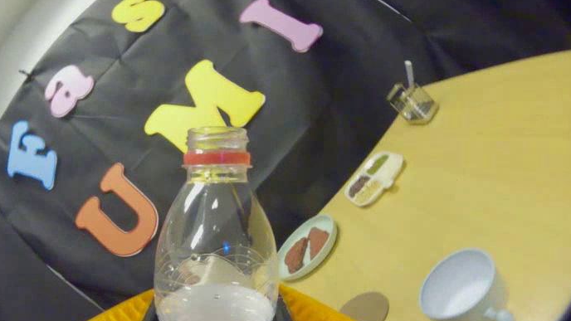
1. What's the range from the camera to the spot at (203,214)?
9.9 cm
2. What depth does the camera see the spot at (367,144) at?
85.6 cm
3. Depth ordering question: the spot at (213,168) in front of the spot at (104,5) relative to the camera? (Y/N)
Y
4. Find the distance between the spot at (259,63) and the camera.
85.8 cm
5. Could you work out the distance between the spot at (100,160) and the spot at (367,144)?
91.8 cm
6. Depth estimate for the spot at (100,160), please.
80.3 cm
